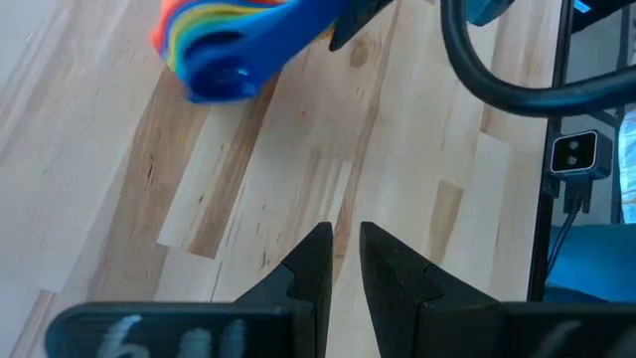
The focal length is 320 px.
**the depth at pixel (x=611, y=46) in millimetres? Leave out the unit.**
1806

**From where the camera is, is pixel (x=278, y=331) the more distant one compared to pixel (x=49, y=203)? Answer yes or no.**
no

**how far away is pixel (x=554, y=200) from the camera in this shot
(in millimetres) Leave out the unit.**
366

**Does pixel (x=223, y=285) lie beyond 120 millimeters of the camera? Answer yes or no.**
yes

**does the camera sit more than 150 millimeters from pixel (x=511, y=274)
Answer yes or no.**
yes

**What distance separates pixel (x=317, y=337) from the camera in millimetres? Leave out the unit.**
60

